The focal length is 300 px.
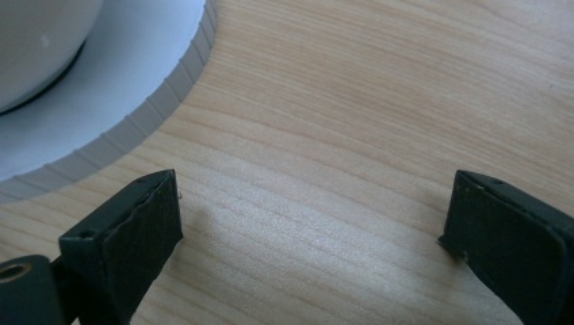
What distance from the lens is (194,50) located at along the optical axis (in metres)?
0.12

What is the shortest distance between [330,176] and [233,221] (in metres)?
0.04

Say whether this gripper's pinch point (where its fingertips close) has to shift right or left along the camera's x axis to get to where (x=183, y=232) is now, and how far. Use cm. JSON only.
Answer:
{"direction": "left", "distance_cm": 4.5}

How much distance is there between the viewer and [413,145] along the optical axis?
11.2cm

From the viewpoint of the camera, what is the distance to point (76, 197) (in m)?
0.11

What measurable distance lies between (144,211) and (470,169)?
0.11 m

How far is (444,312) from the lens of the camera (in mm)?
89

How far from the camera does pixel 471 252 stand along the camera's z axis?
76 mm

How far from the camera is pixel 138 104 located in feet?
0.35

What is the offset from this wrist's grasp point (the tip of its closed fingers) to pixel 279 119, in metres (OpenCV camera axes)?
(-0.012, -0.024, 0.006)

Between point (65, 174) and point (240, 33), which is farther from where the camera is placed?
point (240, 33)

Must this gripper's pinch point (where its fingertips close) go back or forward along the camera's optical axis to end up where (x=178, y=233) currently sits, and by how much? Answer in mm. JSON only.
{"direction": "back", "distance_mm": 17}

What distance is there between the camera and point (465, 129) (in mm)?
113

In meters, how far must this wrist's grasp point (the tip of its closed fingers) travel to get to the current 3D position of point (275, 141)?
0.02

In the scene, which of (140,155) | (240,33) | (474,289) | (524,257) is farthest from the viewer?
(240,33)

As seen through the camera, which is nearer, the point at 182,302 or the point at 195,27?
the point at 182,302

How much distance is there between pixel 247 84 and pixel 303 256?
0.07 m

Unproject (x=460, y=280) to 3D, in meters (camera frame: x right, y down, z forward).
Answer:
(0.055, 0.038, 0.092)

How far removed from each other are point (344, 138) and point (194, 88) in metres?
0.07

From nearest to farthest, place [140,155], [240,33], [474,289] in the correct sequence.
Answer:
1. [474,289]
2. [140,155]
3. [240,33]

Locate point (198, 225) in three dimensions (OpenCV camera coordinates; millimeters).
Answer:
(-31, 22, 103)

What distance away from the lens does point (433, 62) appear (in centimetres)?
12.7

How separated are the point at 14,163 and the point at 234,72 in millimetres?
86

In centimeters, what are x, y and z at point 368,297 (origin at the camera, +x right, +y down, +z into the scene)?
(2.6, 4.2, 9.2)

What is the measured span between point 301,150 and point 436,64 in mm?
72

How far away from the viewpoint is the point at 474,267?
0.247 ft

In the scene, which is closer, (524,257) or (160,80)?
(524,257)
